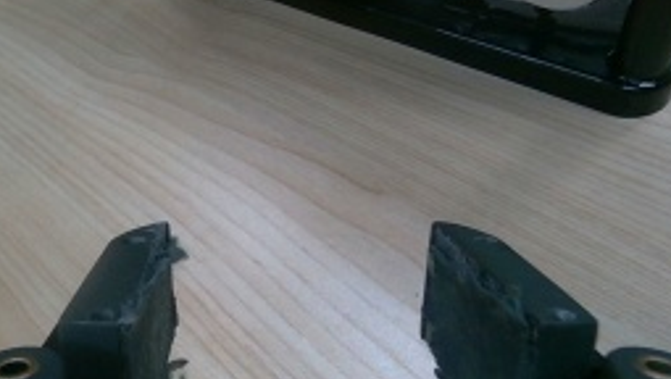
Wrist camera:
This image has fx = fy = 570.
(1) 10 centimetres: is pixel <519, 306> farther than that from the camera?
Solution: No.
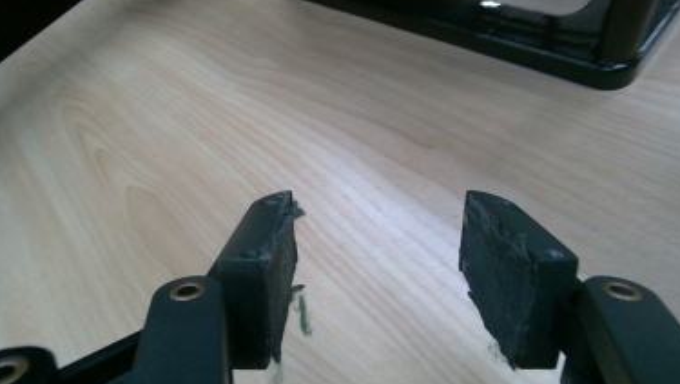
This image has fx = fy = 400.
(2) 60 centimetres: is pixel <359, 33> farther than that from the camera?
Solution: No.
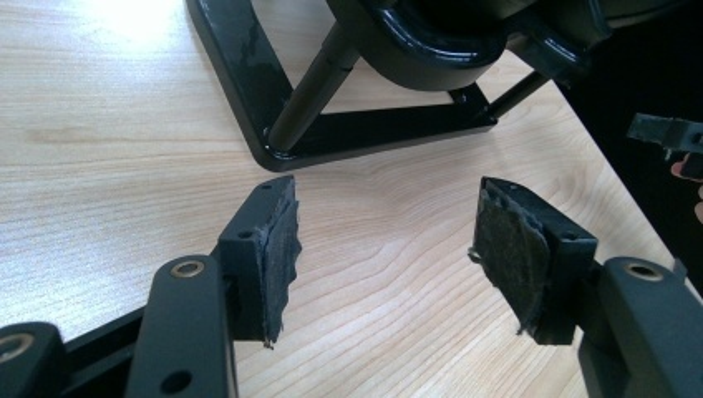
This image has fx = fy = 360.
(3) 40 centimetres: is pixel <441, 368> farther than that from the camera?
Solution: No.
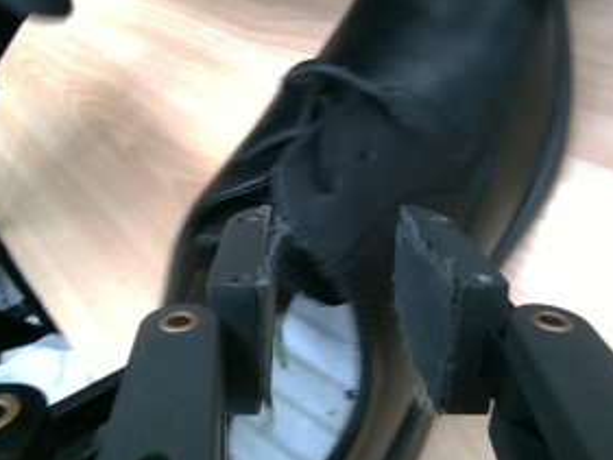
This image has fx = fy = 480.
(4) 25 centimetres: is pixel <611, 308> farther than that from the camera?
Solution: No.
